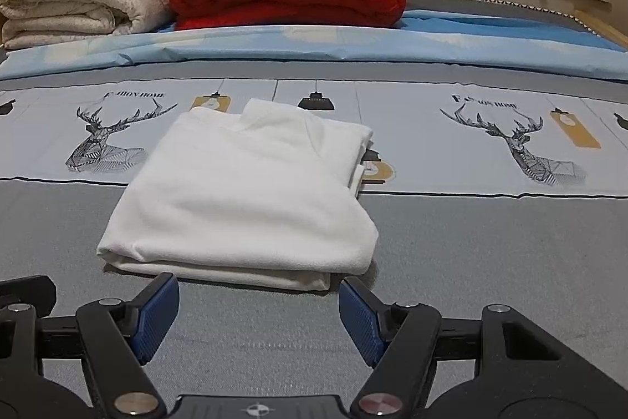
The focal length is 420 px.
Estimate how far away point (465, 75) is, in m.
0.694
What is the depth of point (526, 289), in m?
0.314
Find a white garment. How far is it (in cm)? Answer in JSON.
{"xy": [249, 197], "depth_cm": 37.7}
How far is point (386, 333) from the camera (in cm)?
8.4
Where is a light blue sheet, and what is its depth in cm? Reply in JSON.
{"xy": [277, 43], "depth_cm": 81.2}
